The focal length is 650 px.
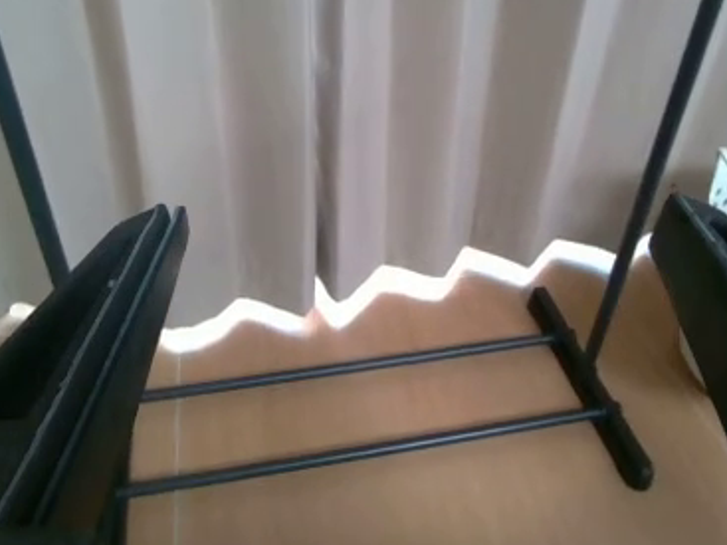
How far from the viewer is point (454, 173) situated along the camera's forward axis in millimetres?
1093

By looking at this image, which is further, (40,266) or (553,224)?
(553,224)

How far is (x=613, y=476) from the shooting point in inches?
38.13

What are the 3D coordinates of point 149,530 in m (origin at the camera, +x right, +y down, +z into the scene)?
(-0.288, 0.346, 0.889)

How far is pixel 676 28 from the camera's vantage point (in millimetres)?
1004

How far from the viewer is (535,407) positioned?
3.471ft

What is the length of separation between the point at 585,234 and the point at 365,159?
52.1 cm

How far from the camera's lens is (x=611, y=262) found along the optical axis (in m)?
1.327

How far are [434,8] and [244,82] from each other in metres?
0.287

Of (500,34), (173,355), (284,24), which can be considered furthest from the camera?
(173,355)

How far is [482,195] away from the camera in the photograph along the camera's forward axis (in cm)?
119.5

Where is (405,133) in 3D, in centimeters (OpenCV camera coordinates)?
(6.7, -22.6, 104.7)

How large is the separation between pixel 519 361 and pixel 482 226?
27.1 cm

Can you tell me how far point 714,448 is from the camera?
1004mm

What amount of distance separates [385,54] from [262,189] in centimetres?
28.0

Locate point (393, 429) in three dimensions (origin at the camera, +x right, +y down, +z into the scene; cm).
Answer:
(4.6, 24.2, 102.2)

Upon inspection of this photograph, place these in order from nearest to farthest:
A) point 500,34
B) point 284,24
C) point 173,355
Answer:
point 284,24 < point 500,34 < point 173,355

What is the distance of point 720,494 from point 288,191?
0.783 m

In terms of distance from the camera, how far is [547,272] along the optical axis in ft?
4.299

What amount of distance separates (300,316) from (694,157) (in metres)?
0.796

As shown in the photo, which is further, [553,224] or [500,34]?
[553,224]

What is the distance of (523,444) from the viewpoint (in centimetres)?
100.7

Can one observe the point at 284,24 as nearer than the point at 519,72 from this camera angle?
Yes
